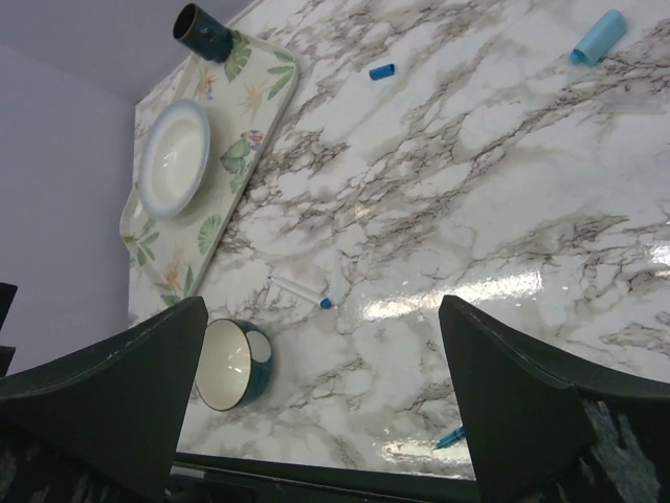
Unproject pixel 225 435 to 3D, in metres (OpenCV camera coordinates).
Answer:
(-0.159, 0.257, 0.578)

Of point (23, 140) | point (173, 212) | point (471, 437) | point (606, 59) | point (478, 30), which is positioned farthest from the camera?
point (23, 140)

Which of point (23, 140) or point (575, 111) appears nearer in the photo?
point (575, 111)

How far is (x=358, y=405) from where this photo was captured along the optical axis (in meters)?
0.455

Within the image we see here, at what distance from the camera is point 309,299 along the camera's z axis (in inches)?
20.33

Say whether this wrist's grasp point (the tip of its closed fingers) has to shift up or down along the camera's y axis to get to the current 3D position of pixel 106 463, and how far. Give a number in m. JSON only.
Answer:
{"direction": "down", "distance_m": 0.024}

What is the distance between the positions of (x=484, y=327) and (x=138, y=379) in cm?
8.8

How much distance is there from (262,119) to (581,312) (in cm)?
49.5

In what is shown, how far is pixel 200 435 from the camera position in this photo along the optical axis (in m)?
0.612

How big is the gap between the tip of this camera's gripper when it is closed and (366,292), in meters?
0.325

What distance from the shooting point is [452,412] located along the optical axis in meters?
0.392

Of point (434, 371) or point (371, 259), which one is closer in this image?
point (434, 371)

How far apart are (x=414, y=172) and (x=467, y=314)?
14.05 inches

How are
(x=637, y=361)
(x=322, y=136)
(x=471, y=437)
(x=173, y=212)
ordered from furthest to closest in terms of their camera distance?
(x=173, y=212) → (x=322, y=136) → (x=637, y=361) → (x=471, y=437)

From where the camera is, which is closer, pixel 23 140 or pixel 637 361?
pixel 637 361

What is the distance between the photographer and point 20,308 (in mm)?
683

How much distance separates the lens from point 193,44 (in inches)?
26.18

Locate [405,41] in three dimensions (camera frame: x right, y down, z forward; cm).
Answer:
(8.1, -25.4, 48.9)

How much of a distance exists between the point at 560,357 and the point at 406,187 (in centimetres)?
38.5

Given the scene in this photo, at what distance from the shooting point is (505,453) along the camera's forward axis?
9.3cm

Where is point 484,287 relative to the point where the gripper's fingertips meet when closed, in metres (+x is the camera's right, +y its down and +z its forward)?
(0.146, 0.013, 0.242)

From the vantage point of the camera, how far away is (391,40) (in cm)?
50.3

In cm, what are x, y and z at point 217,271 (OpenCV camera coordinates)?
(-18.9, 2.9, 64.3)

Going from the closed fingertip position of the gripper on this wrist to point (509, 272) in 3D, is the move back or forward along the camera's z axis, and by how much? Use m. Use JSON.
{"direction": "forward", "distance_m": 0.231}

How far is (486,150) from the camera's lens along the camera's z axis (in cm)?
40.9

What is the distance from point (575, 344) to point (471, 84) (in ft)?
0.901

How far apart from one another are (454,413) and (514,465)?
32.9cm
